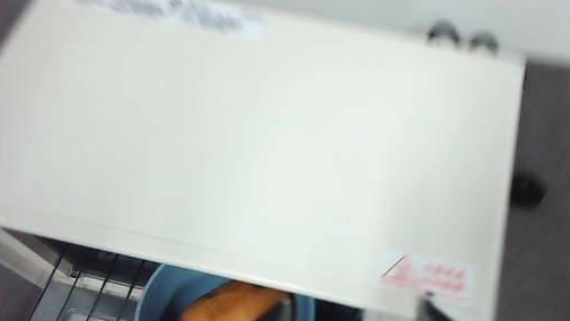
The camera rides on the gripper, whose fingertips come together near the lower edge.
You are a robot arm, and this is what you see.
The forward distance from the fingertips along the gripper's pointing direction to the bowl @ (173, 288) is 234 mm.
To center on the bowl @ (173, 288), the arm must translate left.
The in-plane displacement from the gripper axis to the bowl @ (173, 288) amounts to 144 mm left and 125 mm down.
